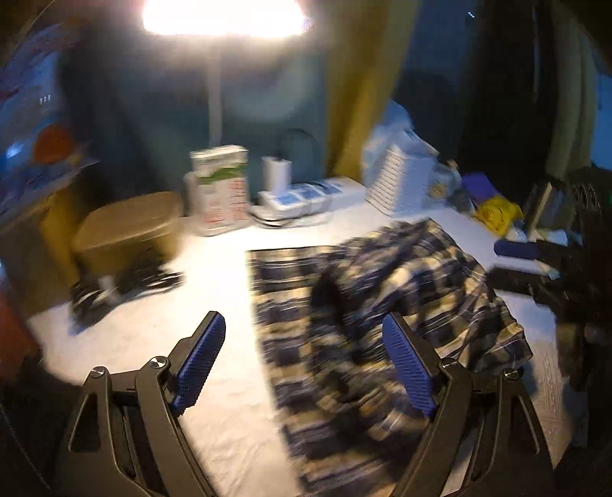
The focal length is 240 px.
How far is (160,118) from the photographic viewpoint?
236 millimetres

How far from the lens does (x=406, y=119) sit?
1.223 feet

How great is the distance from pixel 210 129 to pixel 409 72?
1.576 ft

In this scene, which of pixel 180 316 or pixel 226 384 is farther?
pixel 180 316

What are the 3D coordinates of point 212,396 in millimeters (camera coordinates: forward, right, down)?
(156, -74, 117)

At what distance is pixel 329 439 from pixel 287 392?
5.2cm

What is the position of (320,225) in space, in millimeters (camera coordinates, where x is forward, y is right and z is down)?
(358, 27, -43)

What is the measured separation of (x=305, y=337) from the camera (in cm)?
20.2

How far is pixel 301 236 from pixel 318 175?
146mm

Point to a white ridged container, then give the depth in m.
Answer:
(397, 179), 0.347 m

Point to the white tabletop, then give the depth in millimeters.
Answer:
(214, 275), 261 millimeters

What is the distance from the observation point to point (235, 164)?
27.9 centimetres

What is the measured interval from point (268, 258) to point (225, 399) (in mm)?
163

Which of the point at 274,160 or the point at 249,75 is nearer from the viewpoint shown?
the point at 249,75

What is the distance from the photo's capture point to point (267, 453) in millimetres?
125

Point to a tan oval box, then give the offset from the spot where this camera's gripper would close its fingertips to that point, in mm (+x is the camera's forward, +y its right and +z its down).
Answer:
(126, 225), offset (102, -221, -69)

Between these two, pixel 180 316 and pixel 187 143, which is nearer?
pixel 180 316

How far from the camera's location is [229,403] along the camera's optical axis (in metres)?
0.154

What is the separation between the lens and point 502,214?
343mm

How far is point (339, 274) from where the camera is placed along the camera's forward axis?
197mm
